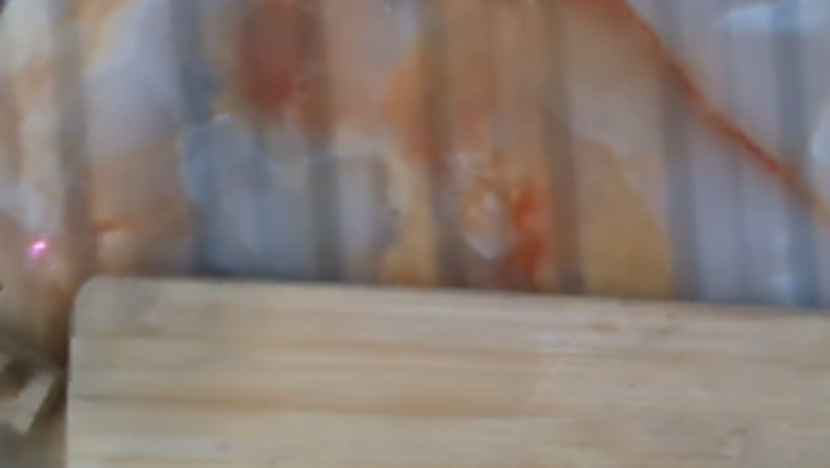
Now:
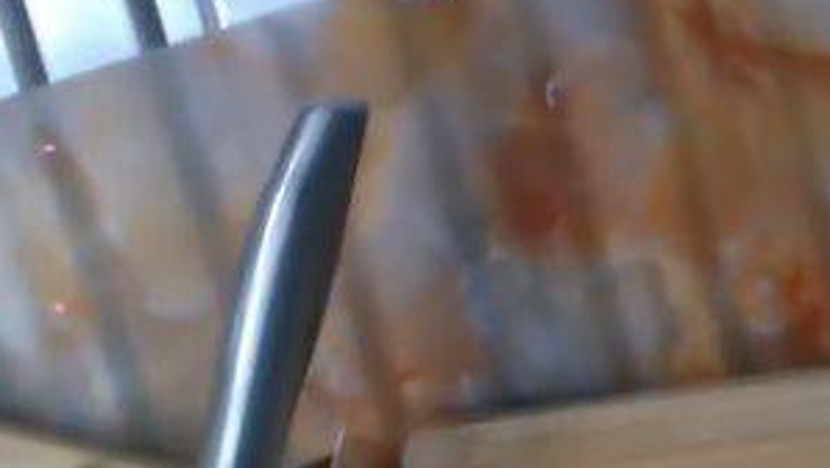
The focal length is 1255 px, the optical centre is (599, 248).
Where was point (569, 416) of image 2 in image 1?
[254, 289]
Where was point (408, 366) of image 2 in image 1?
[110, 217]
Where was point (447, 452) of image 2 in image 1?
[119, 305]
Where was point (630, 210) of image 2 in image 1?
[368, 101]
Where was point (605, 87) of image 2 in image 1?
out of view
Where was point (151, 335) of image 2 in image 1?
out of view
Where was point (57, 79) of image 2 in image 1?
out of view
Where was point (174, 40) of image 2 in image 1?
out of view
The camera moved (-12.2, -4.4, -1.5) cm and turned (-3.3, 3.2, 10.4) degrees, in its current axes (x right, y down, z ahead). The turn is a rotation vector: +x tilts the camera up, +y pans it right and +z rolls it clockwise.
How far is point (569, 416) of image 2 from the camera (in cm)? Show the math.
Match in image 1: (254, 289)
Lens distortion: small
Without the rotation = (254, 289) rotated by (3.3, -3.2, -10.4) degrees = (185, 286)
Shift in x = 185 - 569 = -384 px
Pixels from centre = 185 - 599 = -414 px
Depth = (focal length * move right - pixels from centre * move ahead) / shift = (1255 * (-12.2) - (-414) * (-1.5)) / (-384) = (-15311 - 621) / (-384) = -15932 / (-384) = 41.5 cm
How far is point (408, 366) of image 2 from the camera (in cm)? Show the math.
Match in image 1: (110, 217)
Lens distortion: small
Without the rotation = (110, 217) rotated by (3.3, -3.2, -10.4) degrees = (23, 241)
Shift in x = 23 - 408 = -385 px
Pixels from centre = 23 - 599 = -576 px
Depth = (focal length * move right - pixels from centre * move ahead) / shift = (1255 * (-12.2) - (-576) * (-1.5)) / (-385) = (-15311 - 864) / (-385) = -16175 / (-385) = 42.0 cm
